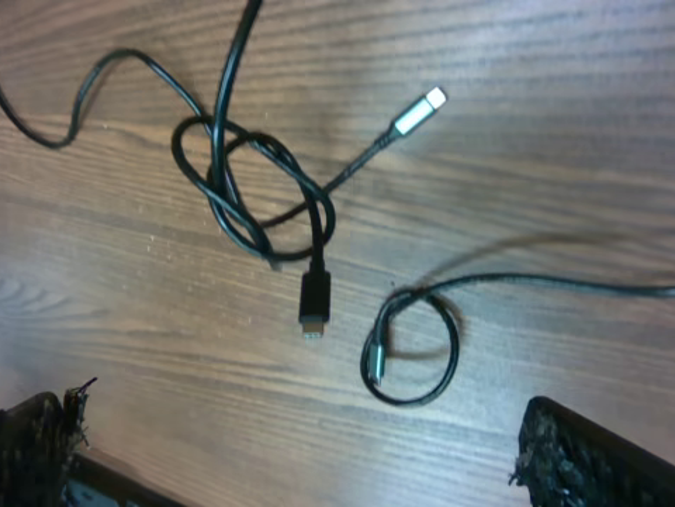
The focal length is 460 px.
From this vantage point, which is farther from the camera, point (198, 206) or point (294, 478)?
point (294, 478)

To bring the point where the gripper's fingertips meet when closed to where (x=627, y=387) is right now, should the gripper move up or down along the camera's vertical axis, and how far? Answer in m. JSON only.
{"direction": "down", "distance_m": 0.037}

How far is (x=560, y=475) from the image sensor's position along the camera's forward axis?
0.086 metres

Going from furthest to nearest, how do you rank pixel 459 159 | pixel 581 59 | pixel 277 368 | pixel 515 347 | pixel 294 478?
pixel 294 478 → pixel 277 368 → pixel 515 347 → pixel 459 159 → pixel 581 59

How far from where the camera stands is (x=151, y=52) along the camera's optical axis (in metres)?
0.286

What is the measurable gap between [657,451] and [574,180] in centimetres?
15.6

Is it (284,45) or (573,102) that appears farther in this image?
(284,45)

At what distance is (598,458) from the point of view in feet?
0.249

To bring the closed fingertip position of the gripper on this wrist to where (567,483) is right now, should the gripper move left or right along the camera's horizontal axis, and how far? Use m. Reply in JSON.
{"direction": "right", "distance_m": 0.049}

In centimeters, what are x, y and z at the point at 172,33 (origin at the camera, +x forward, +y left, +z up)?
(27.6, 10.4, 13.8)

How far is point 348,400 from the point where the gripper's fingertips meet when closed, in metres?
0.240

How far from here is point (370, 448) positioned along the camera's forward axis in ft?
1.087

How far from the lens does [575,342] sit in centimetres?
25.5

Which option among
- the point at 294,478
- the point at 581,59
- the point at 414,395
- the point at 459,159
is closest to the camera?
the point at 581,59

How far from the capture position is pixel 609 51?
0.680 feet

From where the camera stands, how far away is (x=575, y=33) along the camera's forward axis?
0.686ft

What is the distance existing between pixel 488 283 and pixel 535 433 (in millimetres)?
173

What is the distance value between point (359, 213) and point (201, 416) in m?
0.239

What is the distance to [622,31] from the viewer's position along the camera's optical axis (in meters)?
0.204

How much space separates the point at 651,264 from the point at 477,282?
8.0 cm

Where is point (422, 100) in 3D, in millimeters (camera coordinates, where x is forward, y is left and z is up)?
(236, -43, 78)

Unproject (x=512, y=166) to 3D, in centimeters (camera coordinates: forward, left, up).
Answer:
(23.7, -8.8, 4.4)

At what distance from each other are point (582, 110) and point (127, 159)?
0.939 ft

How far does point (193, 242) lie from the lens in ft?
1.070

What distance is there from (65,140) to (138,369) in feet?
0.671

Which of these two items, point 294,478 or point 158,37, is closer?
point 158,37

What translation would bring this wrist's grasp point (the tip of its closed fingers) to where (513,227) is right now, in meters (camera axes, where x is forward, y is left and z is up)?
(0.152, -0.100, 0.048)
